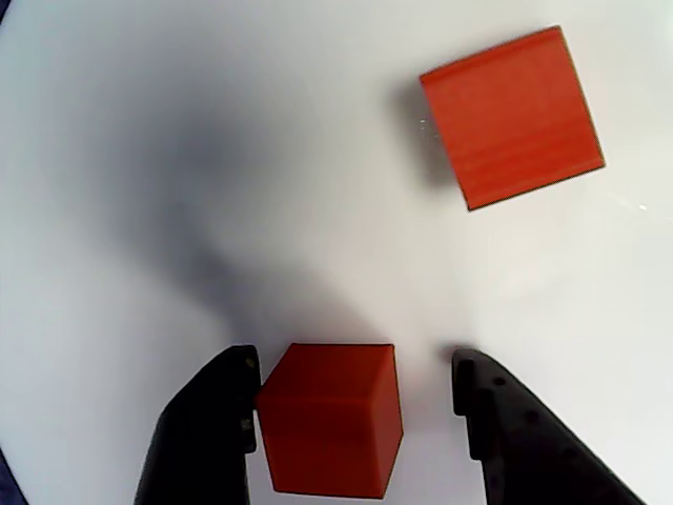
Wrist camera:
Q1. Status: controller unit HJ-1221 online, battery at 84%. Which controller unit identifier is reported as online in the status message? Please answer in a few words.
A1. HJ-1221

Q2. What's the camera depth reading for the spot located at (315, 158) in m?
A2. 0.097 metres.

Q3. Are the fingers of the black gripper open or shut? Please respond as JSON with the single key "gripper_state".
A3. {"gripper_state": "open"}

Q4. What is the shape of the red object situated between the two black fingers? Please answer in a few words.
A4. A cube

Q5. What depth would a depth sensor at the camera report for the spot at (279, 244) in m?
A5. 0.103 metres.

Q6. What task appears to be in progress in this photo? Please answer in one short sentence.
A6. A gripper appears to be picking up or placing a red block.

